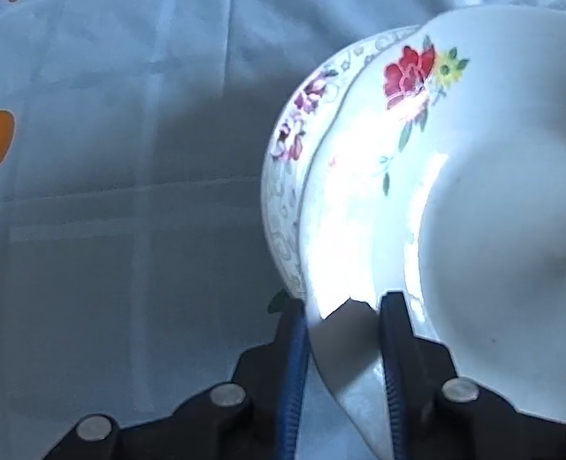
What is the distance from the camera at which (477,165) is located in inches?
5.69

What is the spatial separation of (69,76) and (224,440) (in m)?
0.279

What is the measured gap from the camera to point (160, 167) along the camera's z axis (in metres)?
0.239

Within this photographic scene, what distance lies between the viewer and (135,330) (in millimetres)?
216

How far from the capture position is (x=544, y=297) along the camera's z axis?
0.135m

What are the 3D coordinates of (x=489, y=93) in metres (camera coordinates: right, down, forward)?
(0.073, -0.048, 0.140)

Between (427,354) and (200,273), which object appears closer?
(427,354)

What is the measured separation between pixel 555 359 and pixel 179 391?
0.169m

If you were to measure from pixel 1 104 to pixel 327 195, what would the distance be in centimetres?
28.4

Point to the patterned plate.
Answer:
[286, 165]

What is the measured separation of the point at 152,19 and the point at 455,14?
0.220m

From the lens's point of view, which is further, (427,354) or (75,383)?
(75,383)

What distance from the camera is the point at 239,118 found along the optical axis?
241 mm

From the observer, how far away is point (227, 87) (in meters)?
0.248

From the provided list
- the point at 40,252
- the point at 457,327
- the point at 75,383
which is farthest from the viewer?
the point at 40,252

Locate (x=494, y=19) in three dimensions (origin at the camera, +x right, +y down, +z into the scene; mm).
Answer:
(73, -74, 129)

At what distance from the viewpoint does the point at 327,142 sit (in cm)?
12.3

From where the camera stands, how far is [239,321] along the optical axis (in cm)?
21.1
